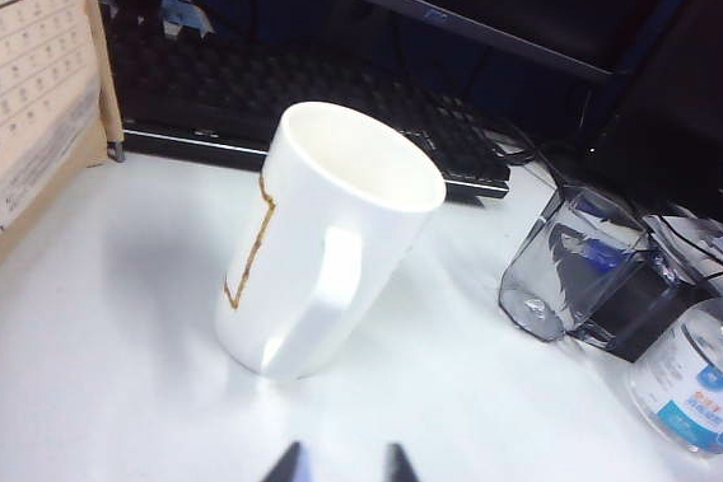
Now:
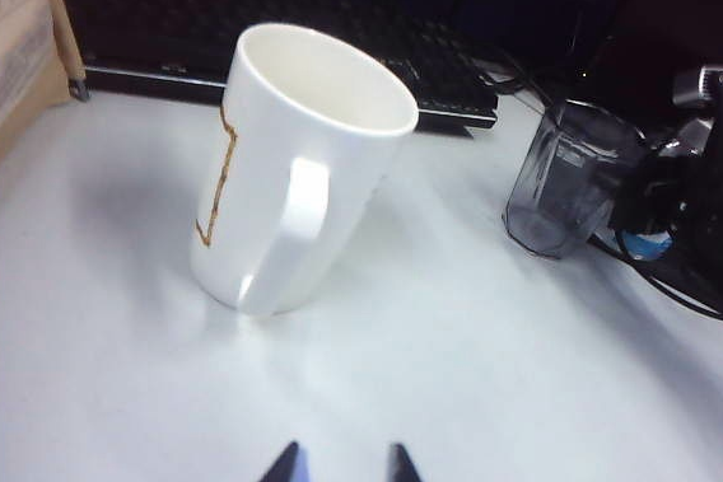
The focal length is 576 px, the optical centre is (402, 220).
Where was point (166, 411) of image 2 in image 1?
[186, 475]
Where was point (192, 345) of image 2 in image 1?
[214, 407]
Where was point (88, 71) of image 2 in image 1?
[126, 134]
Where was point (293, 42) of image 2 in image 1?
[329, 119]
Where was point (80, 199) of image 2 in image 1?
[113, 257]
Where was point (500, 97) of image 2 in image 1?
[512, 168]
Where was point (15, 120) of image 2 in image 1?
[58, 179]
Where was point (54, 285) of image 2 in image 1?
[84, 342]
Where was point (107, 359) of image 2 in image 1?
[132, 419]
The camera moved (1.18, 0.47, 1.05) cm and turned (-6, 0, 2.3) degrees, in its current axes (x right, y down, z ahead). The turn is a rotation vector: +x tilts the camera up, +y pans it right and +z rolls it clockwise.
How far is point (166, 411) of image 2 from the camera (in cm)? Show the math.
Match in image 1: (186, 475)
Lens distortion: small
With the camera's turn undone = (186, 475) rotated by (6, 0, -2.3) degrees = (203, 414)
Parallax in x = 203 - 166 = 37 px
Pixels from centre = 203 - 402 = -199 px
Depth = (focal length · move right - pixels from centre · move ahead) / parallax = (576 · 1.18 - (-199) · 1.05) / 37 = (679.68 - (-208.95)) / 37 = 888.63 / 37 = 24.0 cm
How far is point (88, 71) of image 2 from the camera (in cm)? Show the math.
Match in image 1: (126, 134)
Lens distortion: small
With the camera's turn undone = (126, 134) rotated by (6, 0, -2.3) degrees = (116, 83)
Parallax in x = 116 - 88 = 28 px
Pixels from centre = 116 - 402 = -286 px
Depth = (focal length · move right - pixels from centre · move ahead) / parallax = (576 · 1.18 - (-286) · 1.05) / 28 = (679.68 - (-300.3)) / 28 = 979.98 / 28 = 35.0 cm
